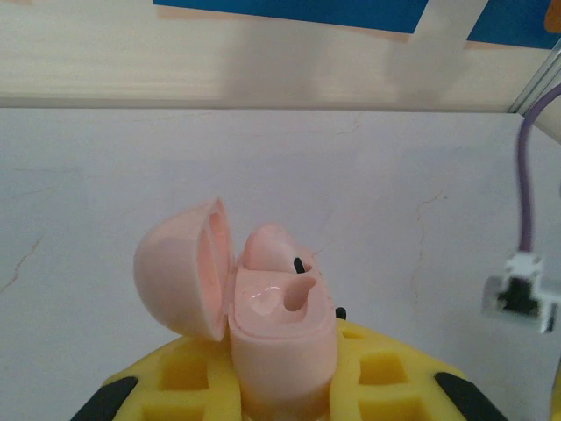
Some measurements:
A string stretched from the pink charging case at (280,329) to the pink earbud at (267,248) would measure 2.2 cm.
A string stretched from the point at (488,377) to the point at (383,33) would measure 51.2 cm.
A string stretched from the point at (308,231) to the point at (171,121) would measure 25.5 cm.
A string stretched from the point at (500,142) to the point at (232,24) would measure 53.4 cm.
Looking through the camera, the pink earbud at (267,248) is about 7.9 cm away.
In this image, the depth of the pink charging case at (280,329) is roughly 6.1 cm.
